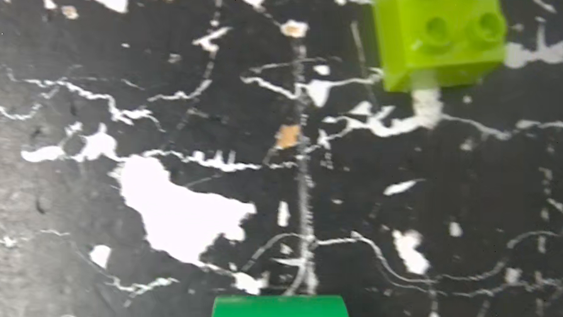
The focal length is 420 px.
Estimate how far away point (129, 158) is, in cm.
12.5
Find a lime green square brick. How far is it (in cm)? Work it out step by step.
Position in the image: (438, 14)
Opposite edges: (375, 27), (502, 13)
Span in the image = sqrt((502 - 375)^2 + (27 - 13)^2) = 128 px
True span: about 3.6 cm
Depth = focal length * true span / span in the image = 420 * 3.6 / 128 = 11.8 cm
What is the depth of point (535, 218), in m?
0.14
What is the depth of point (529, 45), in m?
0.15
